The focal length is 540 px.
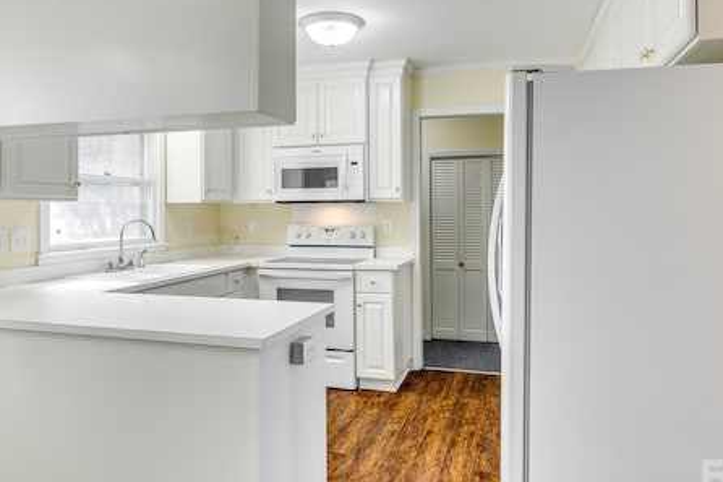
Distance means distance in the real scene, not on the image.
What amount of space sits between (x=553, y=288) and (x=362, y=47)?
259cm

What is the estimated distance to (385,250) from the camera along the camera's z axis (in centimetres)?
446

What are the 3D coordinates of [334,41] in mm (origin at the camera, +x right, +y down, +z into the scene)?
(-150, -1122, 2977)

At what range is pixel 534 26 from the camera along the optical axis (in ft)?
10.6

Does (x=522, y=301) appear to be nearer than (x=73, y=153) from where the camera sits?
Yes

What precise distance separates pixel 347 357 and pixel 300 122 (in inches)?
71.2

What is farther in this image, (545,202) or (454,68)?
(454,68)

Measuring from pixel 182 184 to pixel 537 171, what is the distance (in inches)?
120

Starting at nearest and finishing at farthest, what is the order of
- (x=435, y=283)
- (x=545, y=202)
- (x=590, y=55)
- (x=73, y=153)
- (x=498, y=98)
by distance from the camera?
(x=545, y=202) < (x=73, y=153) < (x=590, y=55) < (x=498, y=98) < (x=435, y=283)

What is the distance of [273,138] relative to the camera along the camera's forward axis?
4.26m

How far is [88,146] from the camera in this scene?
3.33 meters

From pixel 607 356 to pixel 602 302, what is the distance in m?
0.15

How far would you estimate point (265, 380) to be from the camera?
5.57 ft

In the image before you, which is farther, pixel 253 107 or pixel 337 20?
pixel 337 20

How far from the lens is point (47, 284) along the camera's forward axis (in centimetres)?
274

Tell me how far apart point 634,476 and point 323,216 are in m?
3.32

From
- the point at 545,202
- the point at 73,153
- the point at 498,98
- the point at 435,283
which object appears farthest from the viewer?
the point at 435,283

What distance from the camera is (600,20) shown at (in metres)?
2.95

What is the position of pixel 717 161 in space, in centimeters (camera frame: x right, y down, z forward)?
(94, -21, 145)

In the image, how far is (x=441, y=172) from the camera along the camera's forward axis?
17.7ft

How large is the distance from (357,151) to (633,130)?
2.73 m

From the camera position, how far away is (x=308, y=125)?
164 inches

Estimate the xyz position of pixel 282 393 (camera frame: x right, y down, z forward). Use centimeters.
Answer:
(-26, 50, 183)
